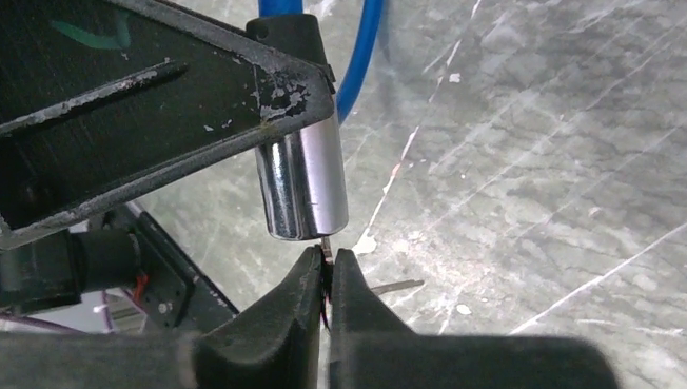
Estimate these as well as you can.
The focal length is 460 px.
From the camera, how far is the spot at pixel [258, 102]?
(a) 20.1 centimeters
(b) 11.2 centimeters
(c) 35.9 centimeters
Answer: b
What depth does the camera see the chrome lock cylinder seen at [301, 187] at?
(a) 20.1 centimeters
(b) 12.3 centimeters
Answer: b
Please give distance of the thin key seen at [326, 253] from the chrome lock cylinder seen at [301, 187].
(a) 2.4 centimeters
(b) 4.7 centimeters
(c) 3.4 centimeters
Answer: a
